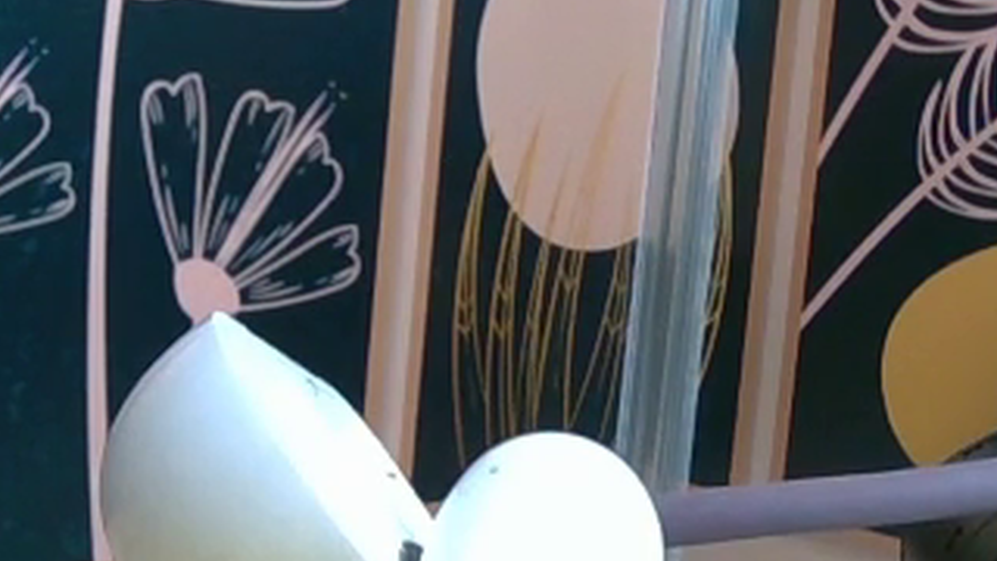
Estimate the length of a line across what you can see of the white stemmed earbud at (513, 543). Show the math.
Real size ≈ 1.5 cm
Edges: (425, 543), (662, 543)
Size in the image = 662 − 425 = 237 px
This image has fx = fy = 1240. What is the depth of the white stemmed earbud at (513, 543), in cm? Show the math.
Distance = focal length × real size / size in the image = 1240 × 1.5 / 237 = 7.8 cm
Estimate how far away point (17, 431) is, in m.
0.561
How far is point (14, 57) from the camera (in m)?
0.539
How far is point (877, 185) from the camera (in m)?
0.823
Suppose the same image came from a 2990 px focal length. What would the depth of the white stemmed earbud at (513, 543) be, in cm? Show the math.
Distance = focal length × real size / size in the image = 2990 × 1.5 / 237 = 18.9 cm
